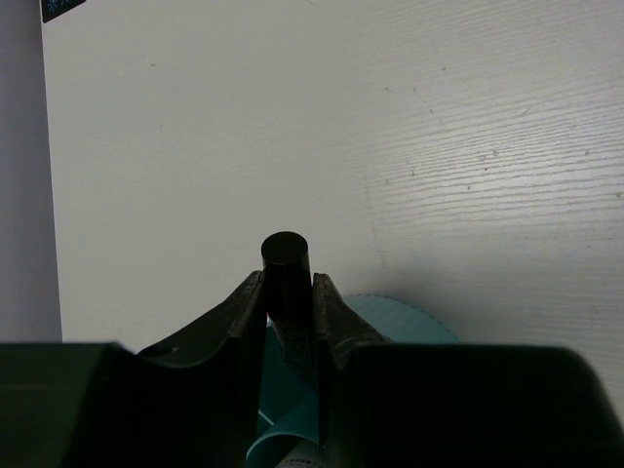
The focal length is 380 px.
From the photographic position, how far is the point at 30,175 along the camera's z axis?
0.452 meters

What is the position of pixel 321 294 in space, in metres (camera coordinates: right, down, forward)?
(0.005, 0.017, 0.117)

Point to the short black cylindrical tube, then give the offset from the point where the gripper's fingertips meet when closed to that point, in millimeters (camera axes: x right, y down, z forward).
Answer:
[285, 255], offset (-1, -11, -23)

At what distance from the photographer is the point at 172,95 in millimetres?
341

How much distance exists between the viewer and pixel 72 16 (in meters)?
0.403

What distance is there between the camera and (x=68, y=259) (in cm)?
42.1

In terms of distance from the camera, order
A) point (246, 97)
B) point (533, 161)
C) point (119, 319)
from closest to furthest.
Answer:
1. point (533, 161)
2. point (246, 97)
3. point (119, 319)

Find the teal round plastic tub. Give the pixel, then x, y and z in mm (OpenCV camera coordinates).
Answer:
[400,314], at (57, 46, 229)

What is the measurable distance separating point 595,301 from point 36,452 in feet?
0.822

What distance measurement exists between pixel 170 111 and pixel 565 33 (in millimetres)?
297

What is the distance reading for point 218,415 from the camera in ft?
0.241

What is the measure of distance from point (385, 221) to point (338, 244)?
0.037 m

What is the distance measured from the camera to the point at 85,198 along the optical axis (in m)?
0.403

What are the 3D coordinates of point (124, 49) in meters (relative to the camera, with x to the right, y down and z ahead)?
(-0.175, -0.183, 0.368)

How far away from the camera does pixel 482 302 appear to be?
23.1 cm

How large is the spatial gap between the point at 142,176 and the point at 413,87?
0.837ft

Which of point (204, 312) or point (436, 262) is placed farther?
point (204, 312)

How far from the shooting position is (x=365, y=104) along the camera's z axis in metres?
0.260

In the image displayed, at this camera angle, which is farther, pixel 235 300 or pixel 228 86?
pixel 228 86
